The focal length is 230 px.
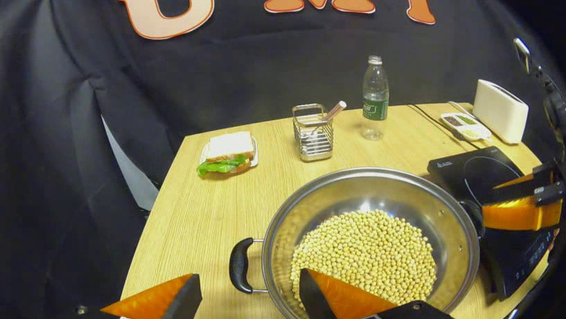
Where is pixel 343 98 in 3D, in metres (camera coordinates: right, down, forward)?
(0.196, -0.218, 0.654)

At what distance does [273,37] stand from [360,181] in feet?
1.514

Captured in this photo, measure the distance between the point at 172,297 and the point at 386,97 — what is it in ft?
1.730

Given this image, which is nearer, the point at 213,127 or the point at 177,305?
the point at 177,305

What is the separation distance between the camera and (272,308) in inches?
8.08

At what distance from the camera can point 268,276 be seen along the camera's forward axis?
0.187 metres

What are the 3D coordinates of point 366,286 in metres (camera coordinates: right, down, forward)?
(0.109, 0.168, 0.212)

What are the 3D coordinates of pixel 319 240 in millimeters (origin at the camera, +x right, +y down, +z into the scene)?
(54, 126, 283)

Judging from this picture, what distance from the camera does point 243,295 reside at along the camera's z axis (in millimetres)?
222

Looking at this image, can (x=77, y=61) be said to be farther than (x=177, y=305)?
Yes

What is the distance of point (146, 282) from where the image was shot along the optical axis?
0.745ft

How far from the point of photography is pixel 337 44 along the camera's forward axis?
52.8 centimetres

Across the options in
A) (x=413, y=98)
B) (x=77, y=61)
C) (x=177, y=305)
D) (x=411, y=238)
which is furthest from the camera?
(x=413, y=98)

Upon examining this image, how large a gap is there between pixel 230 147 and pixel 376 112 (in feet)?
1.123

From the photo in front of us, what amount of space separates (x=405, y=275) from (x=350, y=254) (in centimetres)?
8.6

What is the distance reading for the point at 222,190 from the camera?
1.322 feet

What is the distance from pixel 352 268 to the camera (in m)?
0.238

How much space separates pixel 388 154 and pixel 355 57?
13.50 inches

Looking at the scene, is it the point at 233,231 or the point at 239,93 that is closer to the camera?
the point at 233,231

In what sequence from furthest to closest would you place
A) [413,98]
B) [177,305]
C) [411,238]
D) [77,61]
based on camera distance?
[413,98] → [77,61] → [411,238] → [177,305]

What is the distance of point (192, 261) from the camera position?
26.7 cm

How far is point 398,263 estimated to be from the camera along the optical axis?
229mm

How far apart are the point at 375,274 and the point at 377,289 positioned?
0.023m
